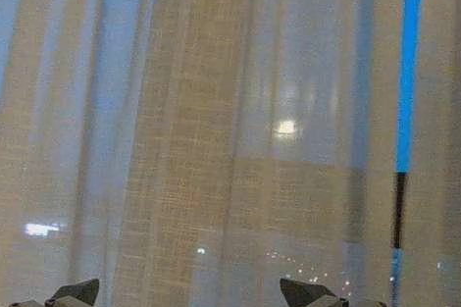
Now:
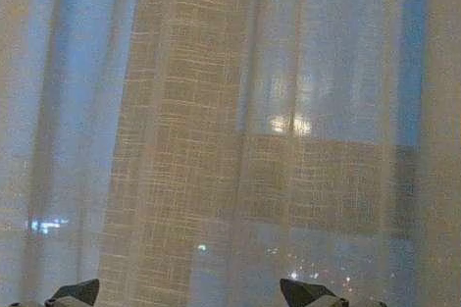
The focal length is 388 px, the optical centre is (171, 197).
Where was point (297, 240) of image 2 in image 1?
[273, 242]
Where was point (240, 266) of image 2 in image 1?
[231, 262]
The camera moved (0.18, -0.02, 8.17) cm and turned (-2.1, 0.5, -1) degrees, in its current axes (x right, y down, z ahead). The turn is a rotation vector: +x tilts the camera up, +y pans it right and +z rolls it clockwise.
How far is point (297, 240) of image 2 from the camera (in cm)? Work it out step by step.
Match in image 1: (273, 242)
Lens distortion: small
Corrected for the turn = (273, 242) rotated by (2.1, -0.5, 1) degrees = (268, 229)
Disparity in x = 268 − 297 = -29 px
Pixels from centre = 268 − 171 = 97 px
Depth = (focal length × move right − pixels from centre × move ahead) / disparity = (388 × 0.18 − 97 × 8.17) / (-29) = (69.84 − 792.49) / (-29) = -722.65 / (-29) = 24.9 cm
